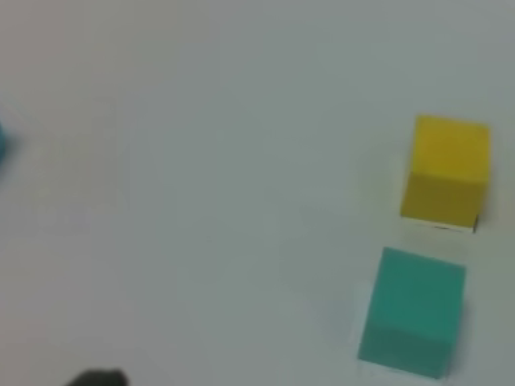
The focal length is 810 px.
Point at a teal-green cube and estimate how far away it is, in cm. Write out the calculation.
Position in the image: (412, 311)
Endpoints: (401, 371), (430, 258)
Size in the image = √((430 − 401)² + (371 − 258)²) = 117 px
True size ≈ 5.4 cm
Depth = focal length × true size / size in the image = 810 × 5.4 / 117 = 37.4 cm
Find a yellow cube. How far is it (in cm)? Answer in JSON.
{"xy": [449, 169], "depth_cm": 40.8}
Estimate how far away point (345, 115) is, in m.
0.480
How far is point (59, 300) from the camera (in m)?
0.385
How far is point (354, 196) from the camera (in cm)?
44.2
